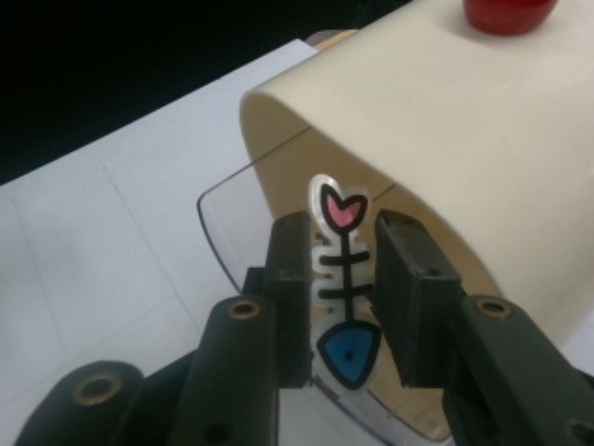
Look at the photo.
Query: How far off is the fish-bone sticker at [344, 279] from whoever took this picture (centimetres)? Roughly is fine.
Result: 9 cm
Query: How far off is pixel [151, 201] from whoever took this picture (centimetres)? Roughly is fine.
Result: 40 cm
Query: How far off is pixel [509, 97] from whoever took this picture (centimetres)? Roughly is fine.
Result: 12 cm
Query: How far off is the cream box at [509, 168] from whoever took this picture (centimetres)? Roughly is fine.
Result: 11 cm
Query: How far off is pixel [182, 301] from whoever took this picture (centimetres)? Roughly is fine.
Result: 32 cm
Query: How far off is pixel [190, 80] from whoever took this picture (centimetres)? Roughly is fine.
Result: 56 cm
